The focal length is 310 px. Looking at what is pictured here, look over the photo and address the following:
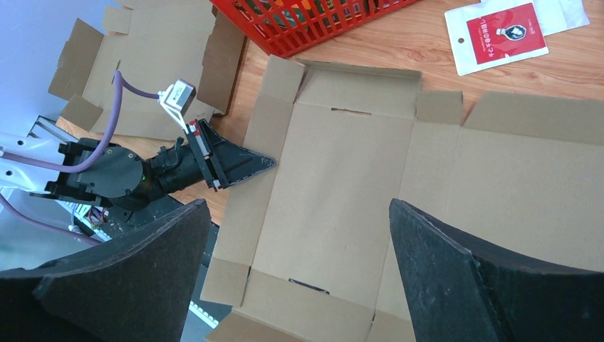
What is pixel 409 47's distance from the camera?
45.3cm

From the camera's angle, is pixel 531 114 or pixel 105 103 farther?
pixel 105 103

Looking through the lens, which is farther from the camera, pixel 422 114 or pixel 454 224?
pixel 422 114

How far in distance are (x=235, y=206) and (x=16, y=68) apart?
59.9 centimetres

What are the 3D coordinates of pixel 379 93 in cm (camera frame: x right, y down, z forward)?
(12.0, -11.2, 45.2)

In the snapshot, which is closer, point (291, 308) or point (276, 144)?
point (291, 308)

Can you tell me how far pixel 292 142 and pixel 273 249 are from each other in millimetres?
164

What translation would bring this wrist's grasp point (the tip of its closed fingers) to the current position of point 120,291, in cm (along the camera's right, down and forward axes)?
(-4.0, 1.3, -7.2)

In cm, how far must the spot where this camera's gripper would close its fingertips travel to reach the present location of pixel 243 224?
33.9

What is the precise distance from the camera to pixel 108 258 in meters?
0.077

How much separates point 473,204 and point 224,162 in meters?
0.331

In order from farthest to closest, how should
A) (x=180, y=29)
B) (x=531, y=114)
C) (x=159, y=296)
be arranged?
1. (x=180, y=29)
2. (x=531, y=114)
3. (x=159, y=296)

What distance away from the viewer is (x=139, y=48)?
0.652 meters

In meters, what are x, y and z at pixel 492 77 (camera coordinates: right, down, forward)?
(0.258, -0.123, 0.404)

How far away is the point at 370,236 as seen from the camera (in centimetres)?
40.9

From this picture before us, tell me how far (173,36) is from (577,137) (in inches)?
27.05

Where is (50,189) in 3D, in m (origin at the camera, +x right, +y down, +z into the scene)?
(-0.287, 0.023, 0.348)

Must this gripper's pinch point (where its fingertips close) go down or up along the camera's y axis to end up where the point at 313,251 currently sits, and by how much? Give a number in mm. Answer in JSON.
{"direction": "down", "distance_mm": 98}

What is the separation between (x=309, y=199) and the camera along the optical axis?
0.449 m

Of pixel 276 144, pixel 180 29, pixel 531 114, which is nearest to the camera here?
pixel 531 114

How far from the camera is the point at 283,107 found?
501 mm

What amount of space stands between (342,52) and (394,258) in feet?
1.052

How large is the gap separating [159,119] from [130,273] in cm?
56.3

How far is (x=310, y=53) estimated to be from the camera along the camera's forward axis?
0.508 metres

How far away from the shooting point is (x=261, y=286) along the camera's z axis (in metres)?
0.439

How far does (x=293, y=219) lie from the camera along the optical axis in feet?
1.476

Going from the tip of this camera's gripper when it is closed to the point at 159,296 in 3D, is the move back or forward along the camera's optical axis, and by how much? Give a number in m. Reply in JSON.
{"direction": "back", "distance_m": 0.051}
